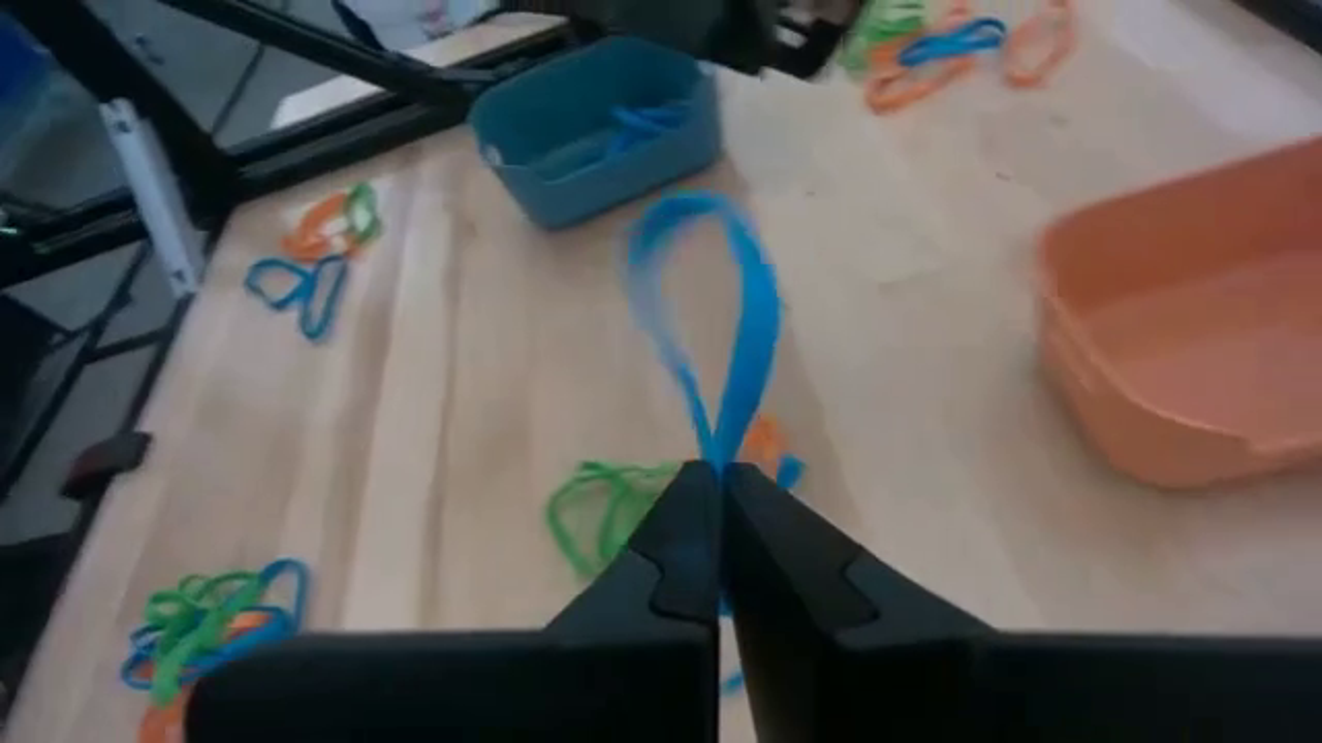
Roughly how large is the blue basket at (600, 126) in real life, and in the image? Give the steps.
True size ~ 13.9 cm
Edges: (492, 172), (712, 76)
Size in pixels = sqrt((712 - 492)**2 + (172 - 76)**2) = 240 px
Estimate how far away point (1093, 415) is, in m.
0.236
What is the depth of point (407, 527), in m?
0.325
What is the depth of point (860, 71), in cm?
44.3
